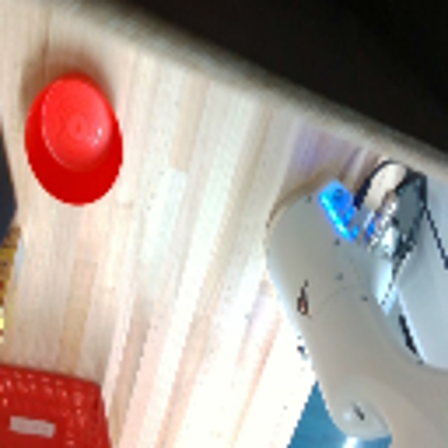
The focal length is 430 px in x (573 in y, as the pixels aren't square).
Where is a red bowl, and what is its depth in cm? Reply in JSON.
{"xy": [75, 138], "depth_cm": 58.6}
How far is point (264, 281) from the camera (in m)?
0.724
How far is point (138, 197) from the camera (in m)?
0.634
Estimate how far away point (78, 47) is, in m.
0.547
